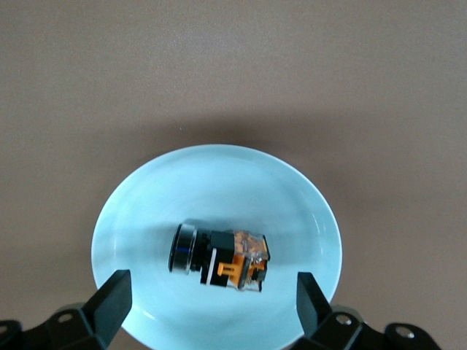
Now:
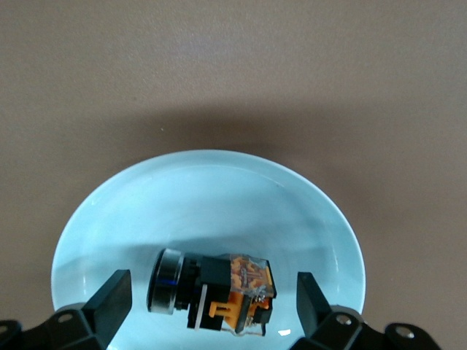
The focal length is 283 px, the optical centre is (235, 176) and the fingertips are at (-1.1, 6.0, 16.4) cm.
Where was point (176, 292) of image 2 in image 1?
[192, 256]
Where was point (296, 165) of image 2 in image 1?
[288, 158]
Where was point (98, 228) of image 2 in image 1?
[127, 209]
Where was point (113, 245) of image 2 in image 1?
[139, 222]
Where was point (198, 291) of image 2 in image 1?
[209, 254]
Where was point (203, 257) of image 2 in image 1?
[212, 232]
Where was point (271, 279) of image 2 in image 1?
[266, 247]
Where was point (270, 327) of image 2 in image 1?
[265, 285]
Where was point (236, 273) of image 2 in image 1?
[239, 242]
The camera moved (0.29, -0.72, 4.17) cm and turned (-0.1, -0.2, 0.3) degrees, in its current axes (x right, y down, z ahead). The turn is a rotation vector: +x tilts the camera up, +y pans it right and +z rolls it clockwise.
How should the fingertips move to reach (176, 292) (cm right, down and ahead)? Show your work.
Match in image 1: (192, 256)
Lens distortion: small
With the camera's turn undone = (192, 256) rotated by (0.1, 0.2, -0.3) degrees = (193, 256)
Parallax in y = 256 - 292 = -36 px
Pixels from centre = 256 - 176 = 80 px
Depth = (focal length · move down - pixels from centre · move ahead) / parallax = (283 · (-0.72) - 80 · 4.17) / (-36) = (-203.76 - 333.6) / (-36) = -537.36 / (-36) = 14.9 cm
Right of the camera = (x - centre x) · depth / focal length = (176 - 235) · 14.9 / 283 = -3.1 cm
Down from the camera = (y - centre y) · depth / focal length = (292 - 176) · 14.9 / 283 = 6.1 cm
From the fingertips = (right, down, depth) - fingertips = (-3.1, 6.1, 14.9) - (-1.1, 6.0, 16.4) = (-2.0, 0.1, -1.5) cm
Between the fingers? maybe
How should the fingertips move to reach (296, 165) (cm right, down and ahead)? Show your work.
Match in image 1: (288, 158)
Lens distortion: small
With the camera's turn undone = (288, 158) rotated by (0.1, 0.2, -0.3) degrees = (289, 157)
Parallax in y = 157 - 165 = -8 px, too small to triangulate
Estimated depth ≈ 16.7 cm
Right of the camera = (x - centre x) · depth / focal length = (296 - 235) · 16.7 / 283 = 3.6 cm
Down from the camera = (y - centre y) · depth / focal length = (165 - 176) · 16.7 / 283 = -0.6 cm
From the fingertips = (right, down, depth) - fingertips = (3.6, -0.6, 16.7) - (-1.1, 6.0, 16.4) = (4.7, -6.6, 0.3) cm
Between the fingers? no
